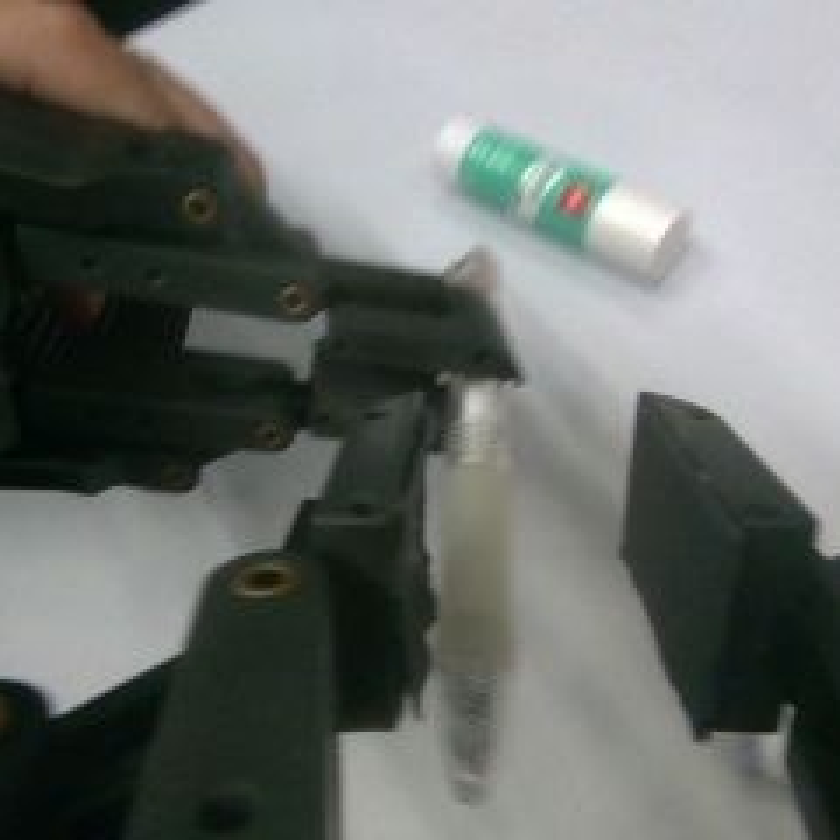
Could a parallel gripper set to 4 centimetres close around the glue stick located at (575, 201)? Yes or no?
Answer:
Yes
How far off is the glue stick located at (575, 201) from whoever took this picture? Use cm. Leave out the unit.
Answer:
25.2
